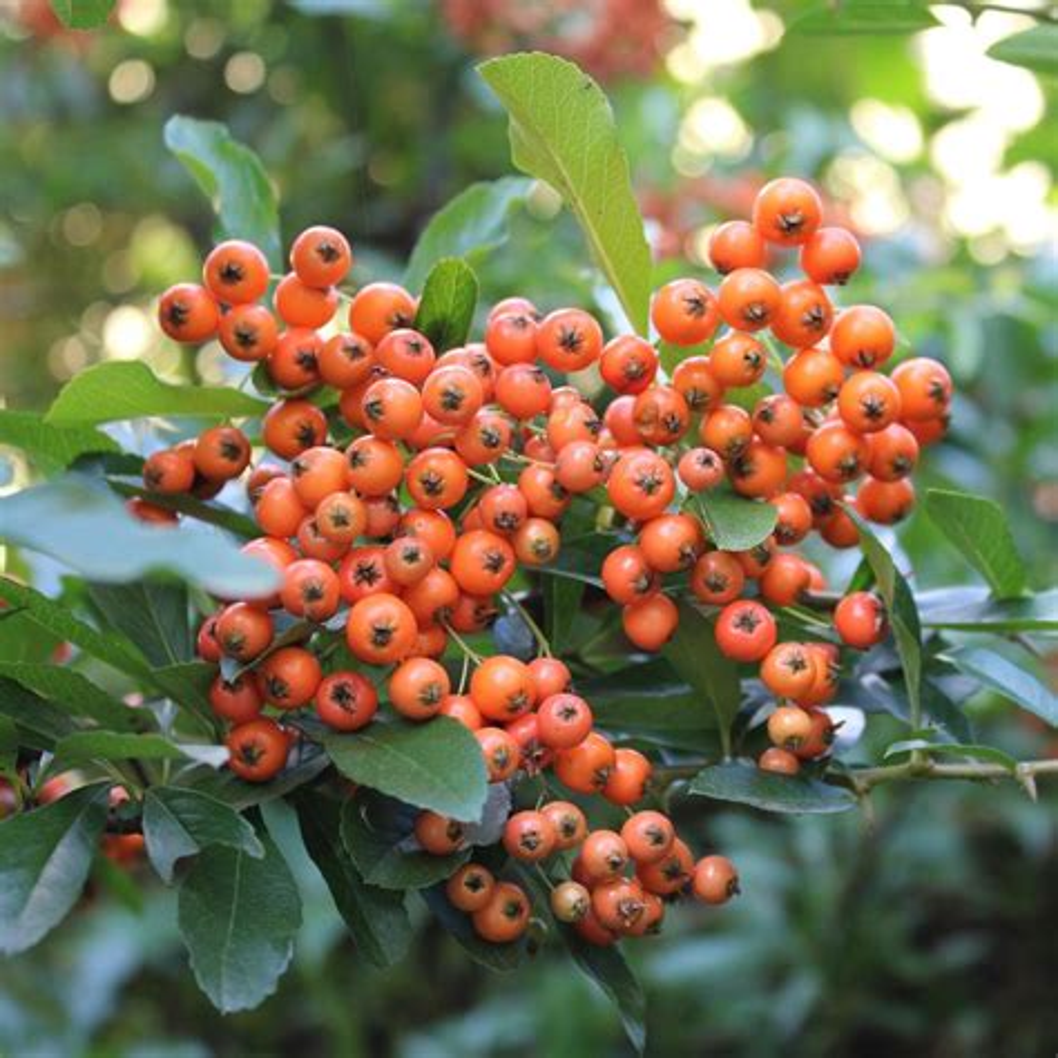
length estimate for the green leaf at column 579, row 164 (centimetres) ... 3
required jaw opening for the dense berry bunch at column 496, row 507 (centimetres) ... 8
